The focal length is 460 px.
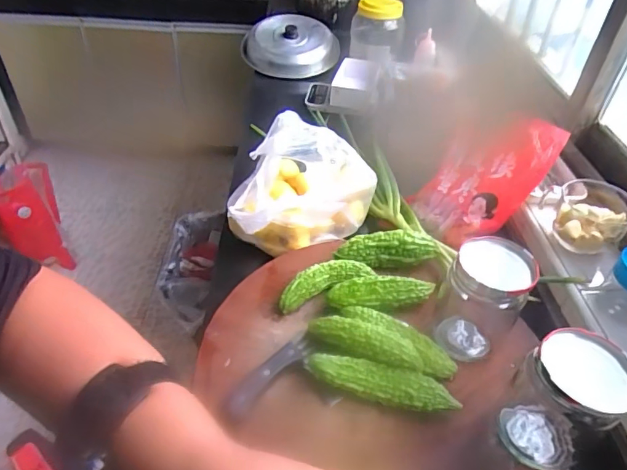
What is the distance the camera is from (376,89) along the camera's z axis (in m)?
1.200

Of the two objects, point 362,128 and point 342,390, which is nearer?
point 342,390

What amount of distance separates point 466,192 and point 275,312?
386 millimetres

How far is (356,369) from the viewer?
1.736 feet

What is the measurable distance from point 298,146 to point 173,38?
1938mm

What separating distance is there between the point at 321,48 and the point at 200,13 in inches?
43.76

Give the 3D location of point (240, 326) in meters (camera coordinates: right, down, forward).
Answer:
(-0.097, 0.122, 0.615)

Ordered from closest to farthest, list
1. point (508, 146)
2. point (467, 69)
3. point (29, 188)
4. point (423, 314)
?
point (423, 314) → point (508, 146) → point (467, 69) → point (29, 188)

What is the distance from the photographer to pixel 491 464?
19.49 inches

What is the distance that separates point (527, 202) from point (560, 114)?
0.256 m

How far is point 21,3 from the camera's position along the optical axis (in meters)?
2.322

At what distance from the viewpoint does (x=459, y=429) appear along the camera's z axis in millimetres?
522

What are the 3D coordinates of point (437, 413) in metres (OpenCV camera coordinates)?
(0.145, 0.209, 0.538)

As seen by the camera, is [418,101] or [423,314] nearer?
[423,314]

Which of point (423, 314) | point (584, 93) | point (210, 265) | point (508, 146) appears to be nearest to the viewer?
point (423, 314)

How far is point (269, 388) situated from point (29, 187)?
5.211 feet

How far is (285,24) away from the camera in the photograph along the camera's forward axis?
1502 mm

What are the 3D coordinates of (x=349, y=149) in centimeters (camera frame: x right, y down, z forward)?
(6.7, -15.9, 85.1)

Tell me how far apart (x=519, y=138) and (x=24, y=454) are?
0.757m

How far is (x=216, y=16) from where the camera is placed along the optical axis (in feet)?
7.299

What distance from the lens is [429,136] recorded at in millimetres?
1213

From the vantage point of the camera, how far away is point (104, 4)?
237.0 cm
